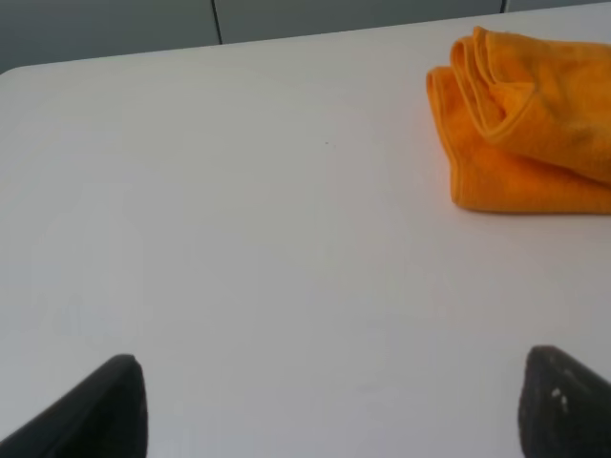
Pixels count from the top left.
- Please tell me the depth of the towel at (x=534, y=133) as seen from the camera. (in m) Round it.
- Roughly 0.41 meters
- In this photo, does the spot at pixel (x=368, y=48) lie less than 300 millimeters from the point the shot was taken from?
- No
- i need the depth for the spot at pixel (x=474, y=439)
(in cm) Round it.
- Roughly 36 centimeters
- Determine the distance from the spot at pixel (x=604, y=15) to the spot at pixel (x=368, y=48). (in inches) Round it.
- Roughly 10 inches
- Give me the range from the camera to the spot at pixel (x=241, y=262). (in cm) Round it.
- Roughly 45 centimeters
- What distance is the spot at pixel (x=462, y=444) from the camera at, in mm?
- Roughly 355 millimeters
